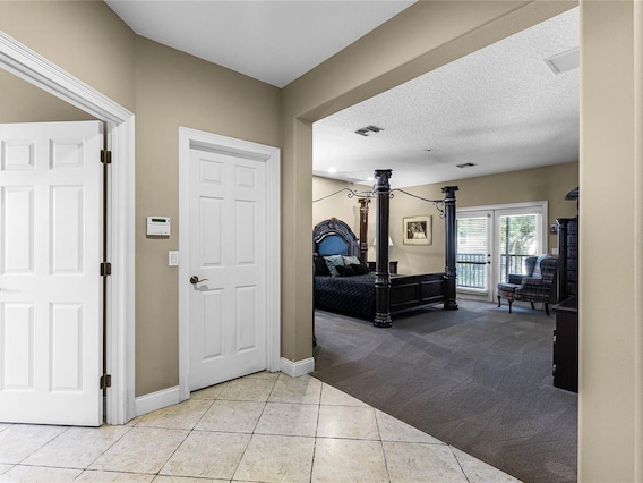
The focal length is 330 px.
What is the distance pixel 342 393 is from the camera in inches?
107

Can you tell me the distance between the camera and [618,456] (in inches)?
51.1

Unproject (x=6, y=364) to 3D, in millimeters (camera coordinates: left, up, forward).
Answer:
(2095, -816, 2119)

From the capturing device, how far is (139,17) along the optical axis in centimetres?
214

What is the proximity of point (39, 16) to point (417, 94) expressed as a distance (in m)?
2.93

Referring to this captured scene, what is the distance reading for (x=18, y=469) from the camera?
5.70 ft

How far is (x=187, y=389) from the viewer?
256cm

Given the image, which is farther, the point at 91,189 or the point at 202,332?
the point at 202,332

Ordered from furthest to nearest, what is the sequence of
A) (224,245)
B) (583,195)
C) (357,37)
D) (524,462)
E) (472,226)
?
(472,226) > (224,245) > (357,37) > (524,462) > (583,195)

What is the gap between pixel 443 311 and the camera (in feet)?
19.6

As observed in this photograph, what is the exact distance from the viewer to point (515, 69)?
2847mm

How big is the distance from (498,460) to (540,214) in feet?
18.9

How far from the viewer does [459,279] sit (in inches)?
305

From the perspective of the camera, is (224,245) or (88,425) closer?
(88,425)

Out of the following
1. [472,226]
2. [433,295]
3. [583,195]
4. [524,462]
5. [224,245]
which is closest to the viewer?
[583,195]

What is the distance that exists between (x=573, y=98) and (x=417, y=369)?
314 centimetres

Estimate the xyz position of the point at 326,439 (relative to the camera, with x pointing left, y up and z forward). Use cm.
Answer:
(-3, -125, 208)

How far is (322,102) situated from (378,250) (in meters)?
2.78

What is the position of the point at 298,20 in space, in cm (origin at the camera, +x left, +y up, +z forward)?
(16, 148, 221)

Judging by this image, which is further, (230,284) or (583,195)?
(230,284)

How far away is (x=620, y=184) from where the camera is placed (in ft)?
4.32

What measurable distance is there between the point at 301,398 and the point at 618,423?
1.93 m

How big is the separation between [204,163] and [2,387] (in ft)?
6.80
